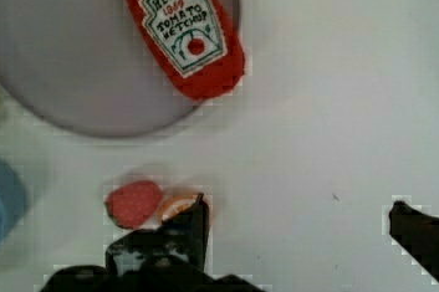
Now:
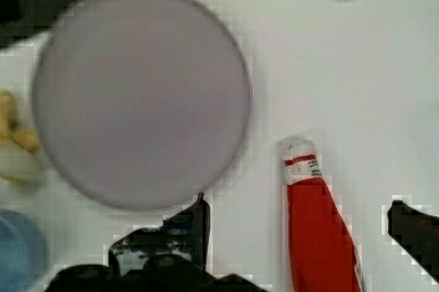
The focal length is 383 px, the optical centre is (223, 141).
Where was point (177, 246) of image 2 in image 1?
on the gripper
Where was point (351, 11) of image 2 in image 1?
[347, 86]
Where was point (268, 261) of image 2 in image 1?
out of view
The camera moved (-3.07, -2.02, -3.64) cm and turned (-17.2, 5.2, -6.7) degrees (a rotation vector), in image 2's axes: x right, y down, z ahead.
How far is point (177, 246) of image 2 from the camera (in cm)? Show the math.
In image 1: it moves with the camera, so can't triangulate
Estimated depth ≈ 11.6 cm
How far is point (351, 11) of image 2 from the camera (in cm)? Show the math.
In image 1: (347, 86)
Lens distortion: small
With the camera's turn undone = (347, 86) rotated by (17.2, -5.2, 6.7) degrees = (331, -23)
Shift in y = -23 - 11 = -34 px
Pixels from centre = -23 - 141 = -164 px
Depth = (focal length * move down - pixels from centre * move ahead) / shift = (383 * (-2.02) - (-164) * (-3.64)) / (-34) = (-773.66 - 596.96) / (-34) = -1370.62 / (-34) = 40.3 cm
